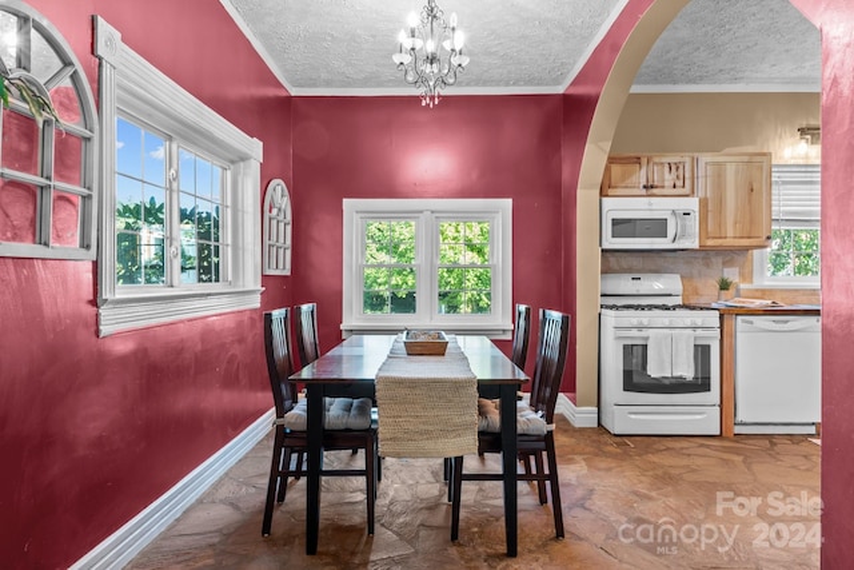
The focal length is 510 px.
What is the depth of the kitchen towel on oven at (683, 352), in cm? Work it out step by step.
Edges: (683, 330), (683, 378)
True span ≈ 34.9 cm
Span in the image = 378 − 330 = 48 px
Distance = focal length × true span / span in the image = 510 × 34.9 / 48 = 370.8 cm
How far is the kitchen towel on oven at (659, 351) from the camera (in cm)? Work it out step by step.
Edges: (659, 329), (658, 378)
True span ≈ 34.9 cm
Span in the image = √((659 − 658)² + (378 − 329)²) = 49 px
Distance = focal length × true span / span in the image = 510 × 34.9 / 49 = 363.2 cm
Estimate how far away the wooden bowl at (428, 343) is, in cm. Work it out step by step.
Edges: (403, 342), (448, 342)
True span ≈ 22.2 cm
Span in the image = 448 − 403 = 45 px
Distance = focal length × true span / span in the image = 510 × 22.2 / 45 = 251.6 cm
